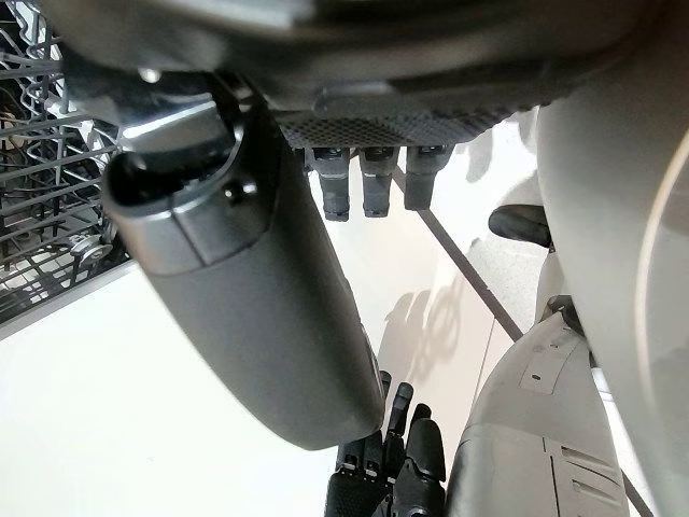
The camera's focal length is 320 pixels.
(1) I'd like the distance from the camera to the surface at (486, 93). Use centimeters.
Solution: 6.1 centimeters
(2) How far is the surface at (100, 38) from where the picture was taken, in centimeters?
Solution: 4.4 centimeters
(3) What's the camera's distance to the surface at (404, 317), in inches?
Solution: 22.5 inches
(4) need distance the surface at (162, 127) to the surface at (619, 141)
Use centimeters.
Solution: 12.0 centimeters
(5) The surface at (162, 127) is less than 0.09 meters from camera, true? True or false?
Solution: True
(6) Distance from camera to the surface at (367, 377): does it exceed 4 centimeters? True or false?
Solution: True
